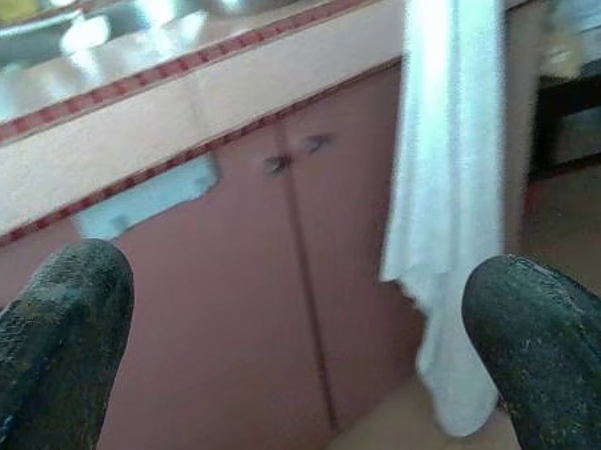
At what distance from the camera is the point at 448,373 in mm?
819

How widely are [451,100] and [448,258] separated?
0.673 ft

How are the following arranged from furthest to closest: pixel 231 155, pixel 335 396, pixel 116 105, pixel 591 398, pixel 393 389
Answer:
pixel 393 389 → pixel 335 396 → pixel 231 155 → pixel 116 105 → pixel 591 398

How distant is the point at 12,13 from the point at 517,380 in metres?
0.920

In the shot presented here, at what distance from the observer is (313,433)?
0.883 m

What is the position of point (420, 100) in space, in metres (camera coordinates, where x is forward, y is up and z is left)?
(0.602, 0.137, -0.131)

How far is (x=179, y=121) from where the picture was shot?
441mm

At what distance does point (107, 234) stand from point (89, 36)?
0.463m

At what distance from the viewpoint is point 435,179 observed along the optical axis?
64.3 cm

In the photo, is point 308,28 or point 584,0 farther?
point 584,0

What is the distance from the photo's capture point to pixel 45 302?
0.237 ft

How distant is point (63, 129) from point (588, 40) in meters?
1.000

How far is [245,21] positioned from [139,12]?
0.433 metres

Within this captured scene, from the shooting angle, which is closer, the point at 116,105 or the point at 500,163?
the point at 116,105

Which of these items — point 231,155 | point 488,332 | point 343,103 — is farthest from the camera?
point 343,103

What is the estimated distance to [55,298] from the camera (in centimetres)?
7.3

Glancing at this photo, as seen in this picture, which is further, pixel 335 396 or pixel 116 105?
pixel 335 396

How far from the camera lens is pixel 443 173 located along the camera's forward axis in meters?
0.637

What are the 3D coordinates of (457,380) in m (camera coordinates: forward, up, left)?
(0.818, -0.236, -0.237)

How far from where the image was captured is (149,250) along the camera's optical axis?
529 mm

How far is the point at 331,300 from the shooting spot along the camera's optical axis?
76.2 cm

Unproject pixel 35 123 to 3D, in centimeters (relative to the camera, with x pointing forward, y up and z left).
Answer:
(37.3, 7.3, 19.0)

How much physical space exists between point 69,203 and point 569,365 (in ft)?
1.308
